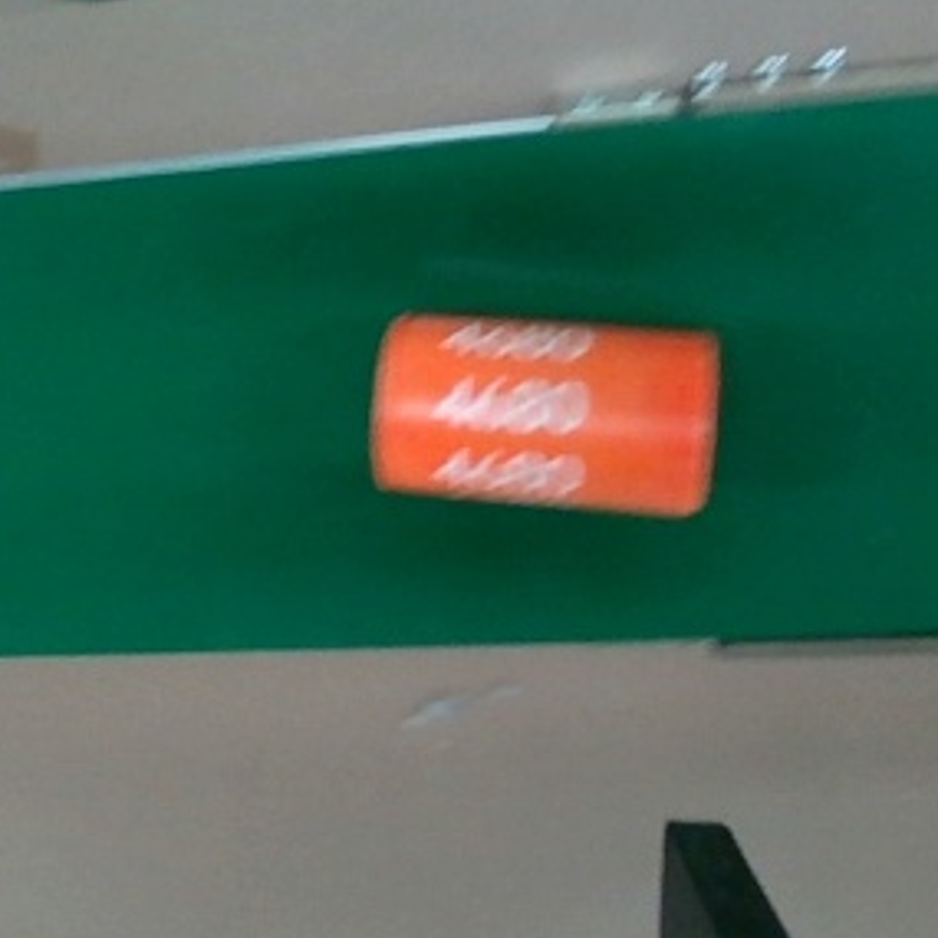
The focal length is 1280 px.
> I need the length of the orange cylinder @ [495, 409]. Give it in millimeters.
84 mm or so.
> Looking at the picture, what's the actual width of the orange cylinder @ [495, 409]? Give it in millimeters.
Roughly 46 mm.
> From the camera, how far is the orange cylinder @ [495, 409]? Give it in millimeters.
Depth: 318 mm.
